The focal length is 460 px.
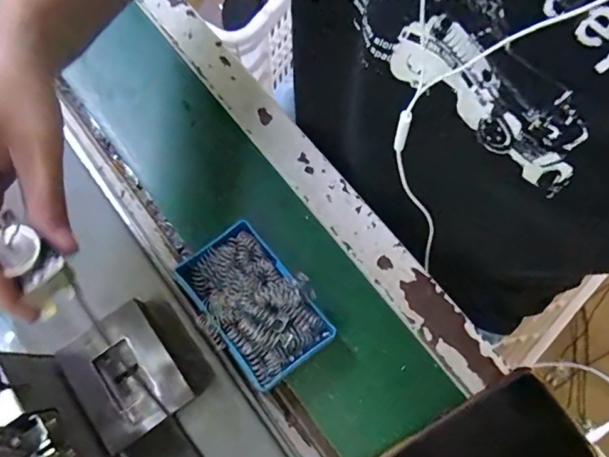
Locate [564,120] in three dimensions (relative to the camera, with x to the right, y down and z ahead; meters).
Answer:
(0.127, -0.053, 0.247)

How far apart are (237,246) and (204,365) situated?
9.2cm

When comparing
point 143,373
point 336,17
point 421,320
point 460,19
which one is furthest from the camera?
point 421,320

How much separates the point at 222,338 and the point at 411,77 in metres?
0.216

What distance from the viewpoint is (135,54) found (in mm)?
428

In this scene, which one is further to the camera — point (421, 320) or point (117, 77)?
point (117, 77)

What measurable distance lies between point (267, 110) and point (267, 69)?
32.0 cm

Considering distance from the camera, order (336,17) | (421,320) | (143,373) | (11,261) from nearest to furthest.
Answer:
(11,261)
(143,373)
(336,17)
(421,320)

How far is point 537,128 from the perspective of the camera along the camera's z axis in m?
0.260

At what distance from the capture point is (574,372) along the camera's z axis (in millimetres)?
992

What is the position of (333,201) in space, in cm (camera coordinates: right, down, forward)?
(2.3, -2.2, 39.4)

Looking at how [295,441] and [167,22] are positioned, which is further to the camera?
[167,22]

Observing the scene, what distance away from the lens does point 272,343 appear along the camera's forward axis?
1.077ft

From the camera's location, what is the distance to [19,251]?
19.9 cm

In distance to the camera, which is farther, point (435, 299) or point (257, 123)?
point (257, 123)

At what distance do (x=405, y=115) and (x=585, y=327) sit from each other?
0.970 meters

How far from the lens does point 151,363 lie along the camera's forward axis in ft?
0.976

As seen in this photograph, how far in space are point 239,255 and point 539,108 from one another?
21.0cm

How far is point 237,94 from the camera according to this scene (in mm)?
426

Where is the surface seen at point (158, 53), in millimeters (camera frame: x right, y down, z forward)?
(-140, -164, 435)

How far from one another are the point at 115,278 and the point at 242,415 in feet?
0.450

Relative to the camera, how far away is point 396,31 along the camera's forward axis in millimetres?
287

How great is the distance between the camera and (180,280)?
0.340m
